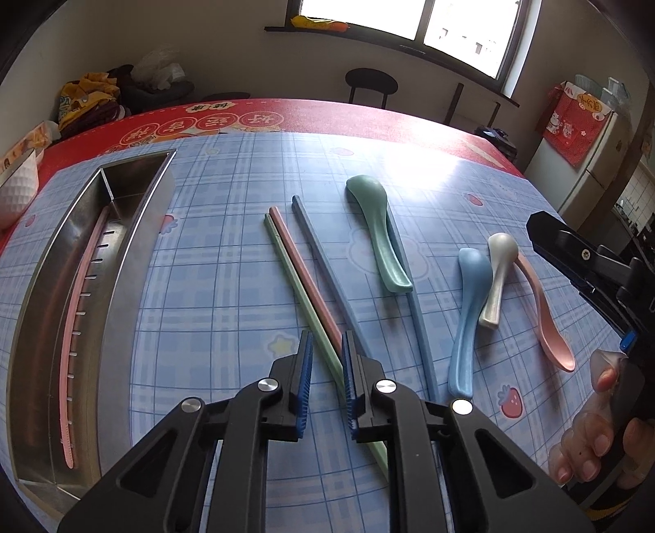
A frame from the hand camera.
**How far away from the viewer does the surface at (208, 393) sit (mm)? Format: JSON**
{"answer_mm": 110}

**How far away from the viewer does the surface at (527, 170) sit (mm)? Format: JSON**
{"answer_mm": 1264}

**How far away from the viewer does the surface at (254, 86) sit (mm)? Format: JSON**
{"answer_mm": 878}

